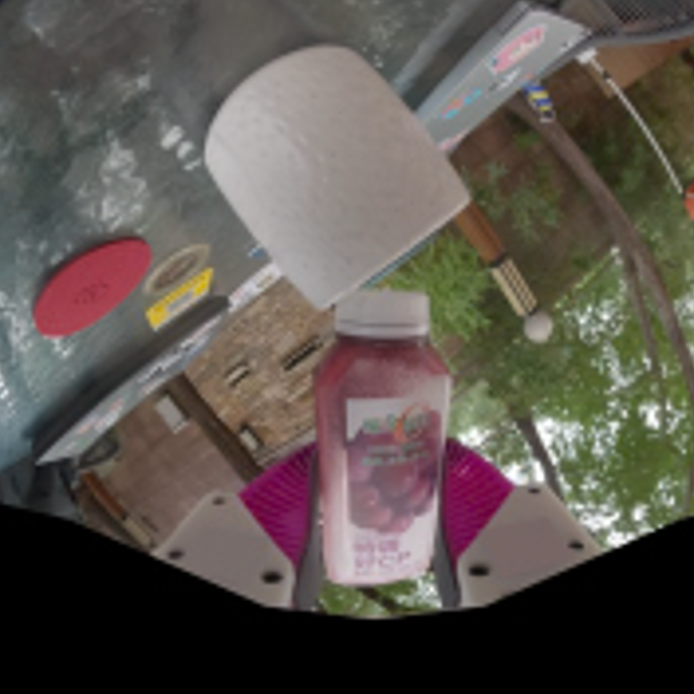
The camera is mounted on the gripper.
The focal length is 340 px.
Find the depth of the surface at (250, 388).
3.6 metres
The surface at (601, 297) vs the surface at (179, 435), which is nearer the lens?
the surface at (601, 297)
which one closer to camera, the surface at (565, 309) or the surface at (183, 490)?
the surface at (565, 309)
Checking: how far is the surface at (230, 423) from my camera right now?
3.7 metres
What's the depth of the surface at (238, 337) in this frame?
3.5 metres
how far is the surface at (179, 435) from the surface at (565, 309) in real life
4.5 metres
